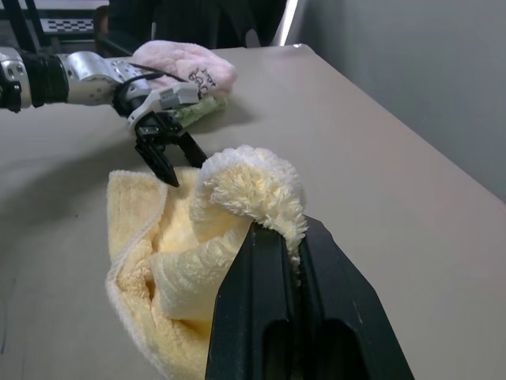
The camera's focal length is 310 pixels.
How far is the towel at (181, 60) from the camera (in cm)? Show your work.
Physical size ≈ 15.8 cm
Opposite edges: (144, 43), (231, 84)
Apparent size = √((231 − 144)² + (84 − 43)²) = 96 px
Depth = focal length × physical size ÷ apparent size = 310 × 15.8 ÷ 96 = 51.0 cm
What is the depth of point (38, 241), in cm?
35.2
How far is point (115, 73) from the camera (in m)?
0.42
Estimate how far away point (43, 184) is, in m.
0.41
